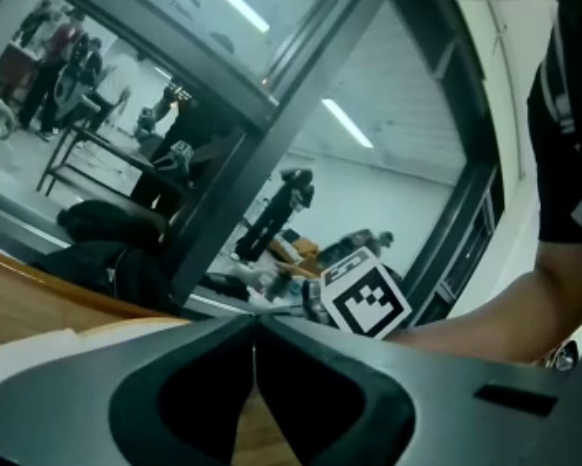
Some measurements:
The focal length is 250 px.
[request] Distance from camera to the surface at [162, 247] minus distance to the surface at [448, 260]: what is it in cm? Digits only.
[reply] -106.3
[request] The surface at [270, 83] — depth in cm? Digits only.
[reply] 59.4
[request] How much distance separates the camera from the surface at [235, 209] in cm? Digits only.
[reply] 62.6
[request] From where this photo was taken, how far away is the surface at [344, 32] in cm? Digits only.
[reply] 58.6
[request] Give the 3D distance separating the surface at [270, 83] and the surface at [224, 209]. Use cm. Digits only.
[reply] 36.2
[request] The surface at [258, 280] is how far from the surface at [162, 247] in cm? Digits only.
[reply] 76.0
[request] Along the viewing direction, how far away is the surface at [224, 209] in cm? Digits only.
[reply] 61.0
